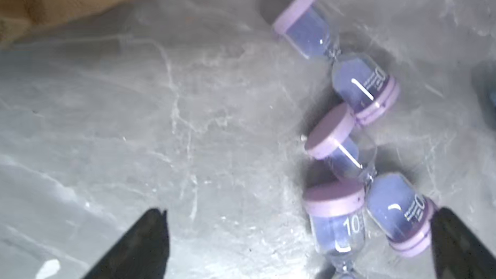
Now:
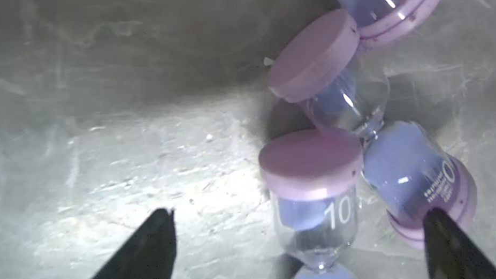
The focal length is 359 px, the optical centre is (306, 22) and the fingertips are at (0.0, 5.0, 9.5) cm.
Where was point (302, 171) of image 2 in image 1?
[327, 197]
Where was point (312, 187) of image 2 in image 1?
[334, 206]
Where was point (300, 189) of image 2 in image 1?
[327, 209]
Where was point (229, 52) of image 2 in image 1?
[280, 133]
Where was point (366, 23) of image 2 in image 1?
[359, 110]
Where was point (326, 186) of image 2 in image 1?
[343, 206]
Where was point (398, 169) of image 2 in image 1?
[388, 201]
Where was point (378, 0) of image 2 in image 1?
[365, 96]
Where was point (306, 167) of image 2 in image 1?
[330, 196]
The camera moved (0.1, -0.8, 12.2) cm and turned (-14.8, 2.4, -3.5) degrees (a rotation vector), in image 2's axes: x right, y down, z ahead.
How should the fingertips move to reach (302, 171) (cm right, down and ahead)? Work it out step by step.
Same point in image 1: (327, 197)
Lens distortion: small, but non-square pixels can throw off triangulation
Estimated depth ≈ 13.8 cm
Right of the camera ≈ -0.2 cm
Down from the camera ≈ 5.3 cm
Offset = (right, down, depth) - fingertips = (-0.2, 5.3, 13.8) - (0.0, 5.0, 9.5) = (-0.2, 0.3, 4.3) cm
Would the fingertips close on that exact spot? no
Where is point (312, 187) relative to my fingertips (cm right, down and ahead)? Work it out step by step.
Same point in image 1: (334, 206)
Lens distortion: small, but non-square pixels can throw off triangulation
Estimated depth ≈ 13.5 cm
Right of the camera ≈ 0.2 cm
Down from the camera ≈ 5.8 cm
Offset = (right, down, depth) - fingertips = (0.2, 5.8, 13.5) - (0.0, 5.0, 9.5) = (0.2, 0.8, 4.0) cm
Would the fingertips close on that exact spot? no
